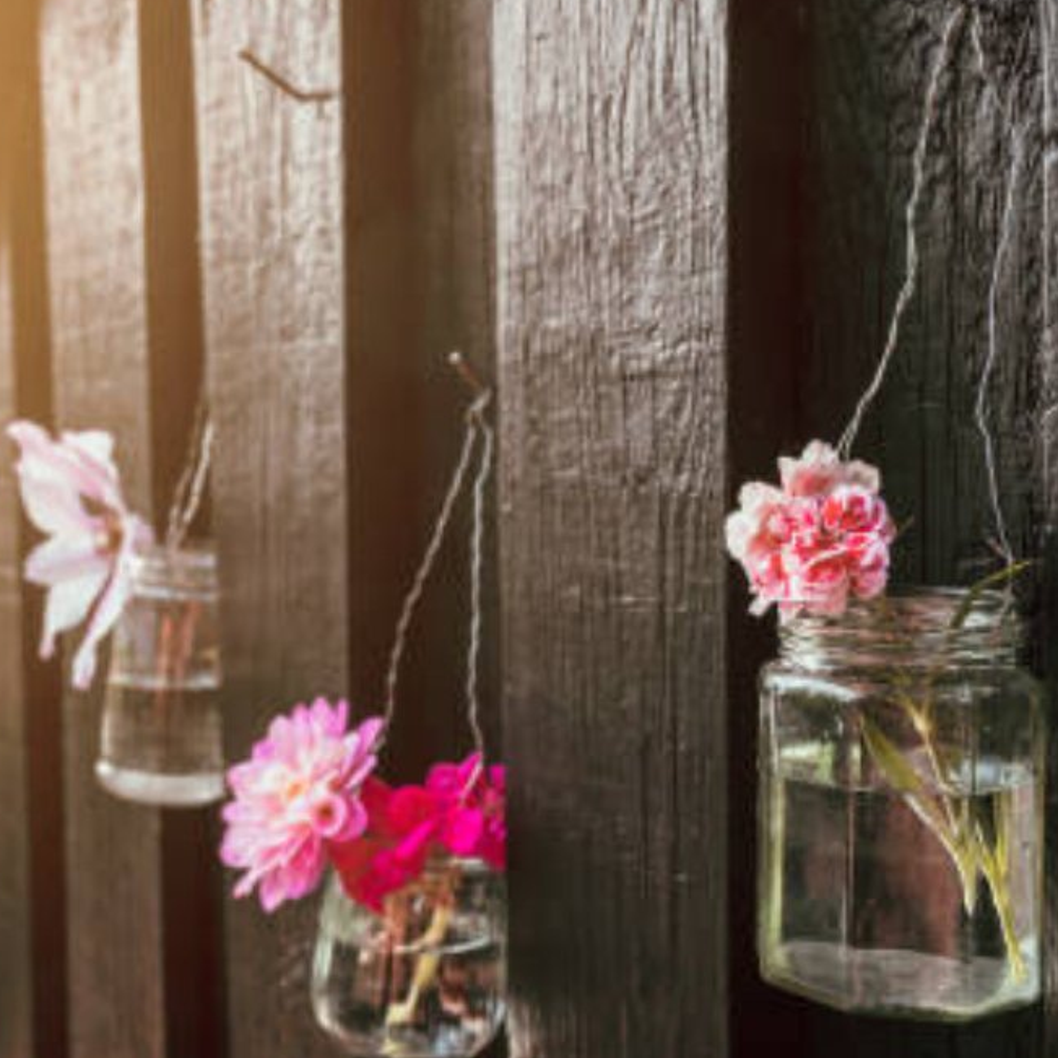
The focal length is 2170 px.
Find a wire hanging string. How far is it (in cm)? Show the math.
Position in the image: (912, 216)
Endpoints: (850, 454), (962, 5)
Span in pixels = √((962 - 850)² + (454 - 5)²) = 463 px
Real span ≈ 13.8 cm
Distance from the camera = focal length × real span / span in pixels = 2170 × 13.8 / 463 = 64.7 cm
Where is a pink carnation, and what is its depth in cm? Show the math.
Position in the image: (298, 800)
Endpoints: (239, 897), (346, 702)
Span in pixels = √((346 - 239)² + (897 - 702)²) = 222 px
Real span ≈ 7.6 cm
Distance from the camera = focal length × real span / span in pixels = 2170 × 7.6 / 222 = 74.3 cm
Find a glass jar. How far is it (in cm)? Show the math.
Position in the image: (901, 808)
Endpoints: (901, 1014), (904, 594)
Span in pixels = √((904 - 901)² + (1014 - 594)²) = 420 px
Real span ≈ 11.7 cm
Distance from the camera = focal length × real span / span in pixels = 2170 × 11.7 / 420 = 60.5 cm
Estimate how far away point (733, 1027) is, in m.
0.69
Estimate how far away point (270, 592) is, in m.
0.91
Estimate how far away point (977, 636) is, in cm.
59.2
